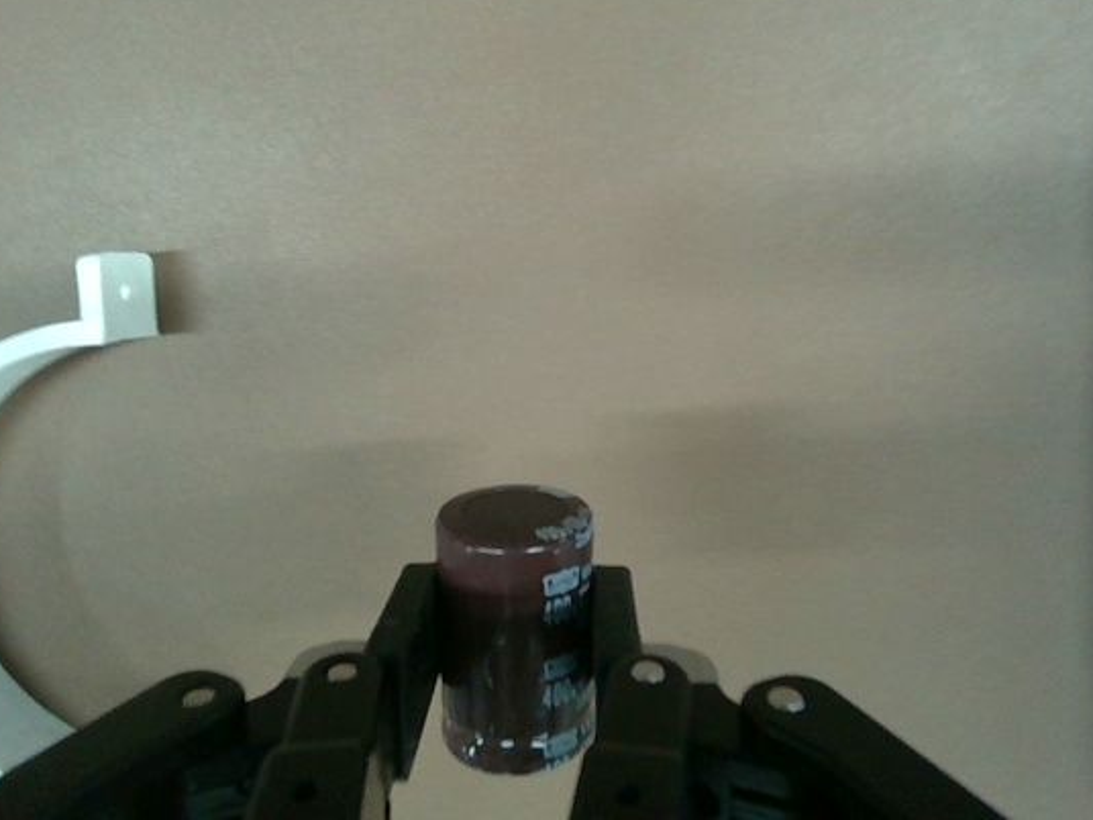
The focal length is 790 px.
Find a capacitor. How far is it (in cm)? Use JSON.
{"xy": [512, 627], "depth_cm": 13.8}
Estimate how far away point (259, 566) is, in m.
0.25
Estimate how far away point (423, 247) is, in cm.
23.4
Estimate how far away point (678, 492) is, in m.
0.24
